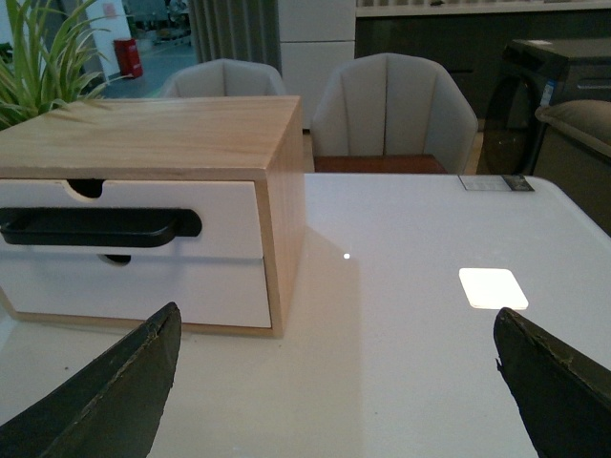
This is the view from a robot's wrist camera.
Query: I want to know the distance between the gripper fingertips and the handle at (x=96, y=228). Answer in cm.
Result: 30.6
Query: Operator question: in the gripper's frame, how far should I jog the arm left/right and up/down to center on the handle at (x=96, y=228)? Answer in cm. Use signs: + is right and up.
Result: [-19.4, -9.5]
